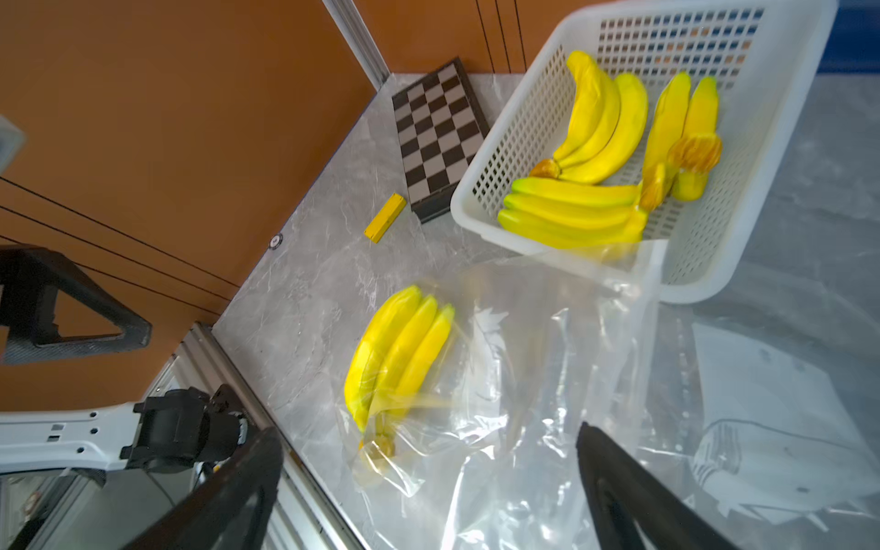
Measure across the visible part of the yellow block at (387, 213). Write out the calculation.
Physical size ≈ 9.3 cm
Opposite edges: (369, 238), (401, 196)
Size in the image = √((401 - 369)² + (238 - 196)²) = 53 px
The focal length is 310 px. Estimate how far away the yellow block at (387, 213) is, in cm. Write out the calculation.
Depth = focal length × physical size / size in the image = 310 × 9.3 / 53 = 54.4 cm
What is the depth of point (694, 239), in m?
0.32
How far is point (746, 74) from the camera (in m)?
0.36
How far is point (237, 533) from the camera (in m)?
0.08
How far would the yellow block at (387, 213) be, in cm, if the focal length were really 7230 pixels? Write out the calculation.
Depth = focal length × physical size / size in the image = 7230 × 9.3 / 53 = 1268.7 cm
